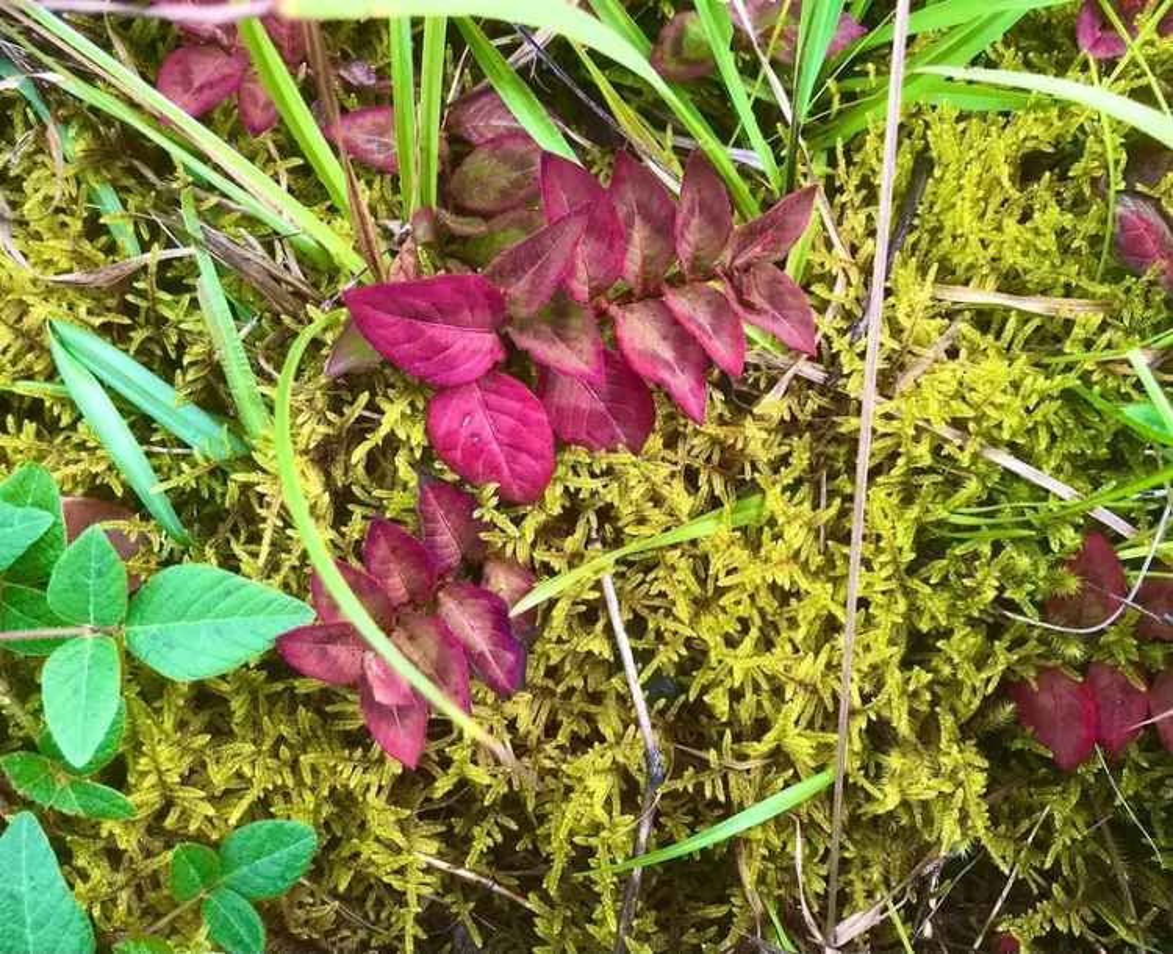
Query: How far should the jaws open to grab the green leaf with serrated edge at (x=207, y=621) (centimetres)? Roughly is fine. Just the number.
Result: 2
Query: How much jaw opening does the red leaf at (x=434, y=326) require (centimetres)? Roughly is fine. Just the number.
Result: 2
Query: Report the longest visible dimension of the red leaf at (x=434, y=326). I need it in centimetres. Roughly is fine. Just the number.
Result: 3
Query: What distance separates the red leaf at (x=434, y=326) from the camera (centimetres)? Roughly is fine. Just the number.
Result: 28
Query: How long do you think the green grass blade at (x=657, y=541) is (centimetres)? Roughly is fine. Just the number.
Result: 6
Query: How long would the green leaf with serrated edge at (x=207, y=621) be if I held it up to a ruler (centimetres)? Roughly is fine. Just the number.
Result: 3
